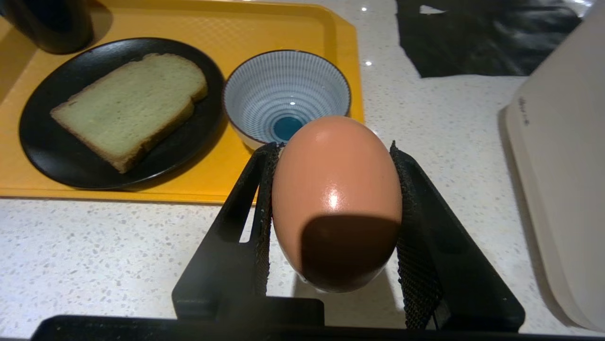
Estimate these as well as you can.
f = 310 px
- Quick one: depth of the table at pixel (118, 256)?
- 10.2 in.
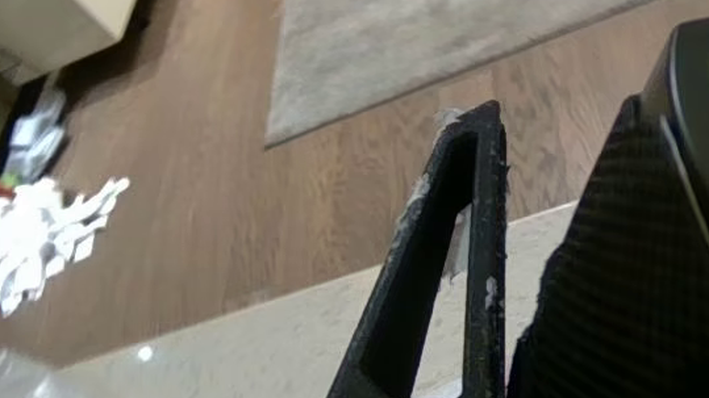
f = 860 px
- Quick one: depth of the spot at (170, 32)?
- 108.8 in.
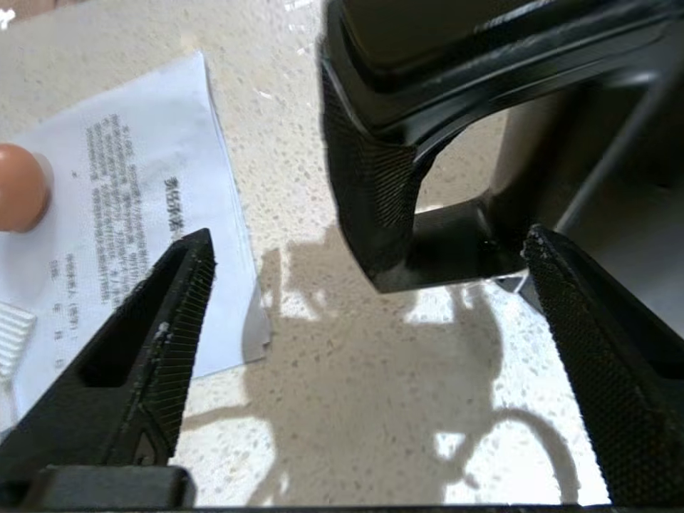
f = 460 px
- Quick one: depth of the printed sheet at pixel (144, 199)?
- 11.7 in.
